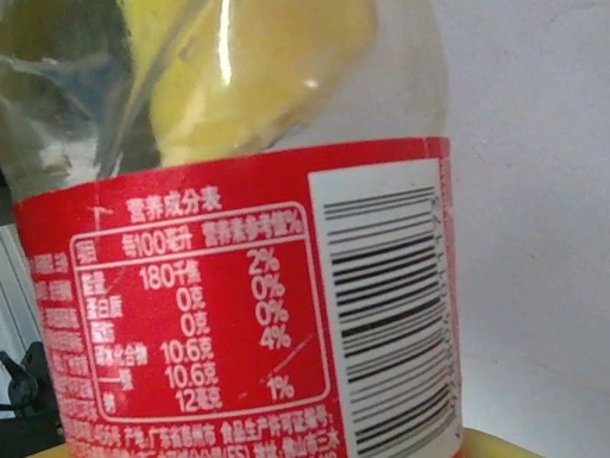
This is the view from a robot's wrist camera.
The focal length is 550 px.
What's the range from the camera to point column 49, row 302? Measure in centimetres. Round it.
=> 6
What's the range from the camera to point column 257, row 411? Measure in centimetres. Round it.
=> 5
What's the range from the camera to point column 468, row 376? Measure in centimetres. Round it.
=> 24
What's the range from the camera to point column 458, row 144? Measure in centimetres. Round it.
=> 27
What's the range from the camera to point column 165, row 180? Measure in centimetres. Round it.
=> 5
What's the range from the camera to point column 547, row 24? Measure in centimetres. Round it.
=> 25
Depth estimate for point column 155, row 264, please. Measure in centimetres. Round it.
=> 5
